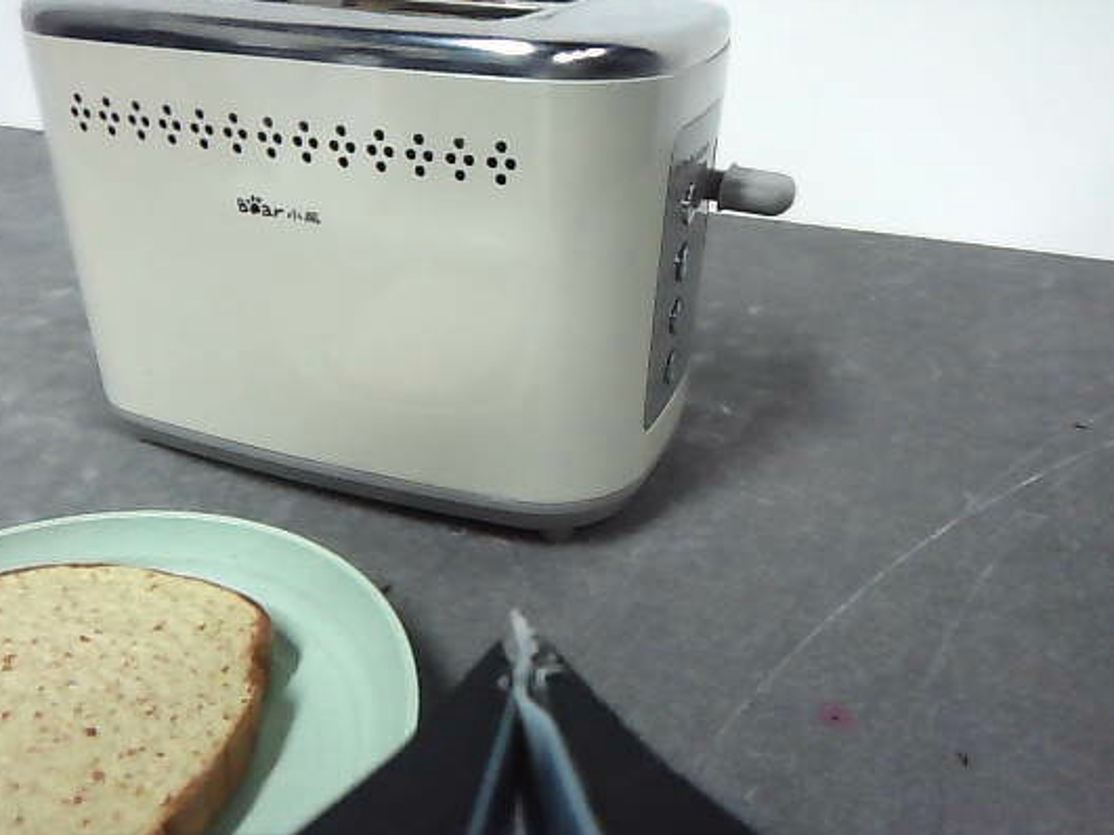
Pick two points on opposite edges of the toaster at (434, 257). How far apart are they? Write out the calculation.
Real size ~ 24.1 cm
Endpoints: (74, 255), (702, 259)
Apparent size = sqrt((702 - 74)**2 + (259 - 255)**2) = 628 px
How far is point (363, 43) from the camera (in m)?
0.284
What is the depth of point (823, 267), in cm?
64.6
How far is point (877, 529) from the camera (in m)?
0.383
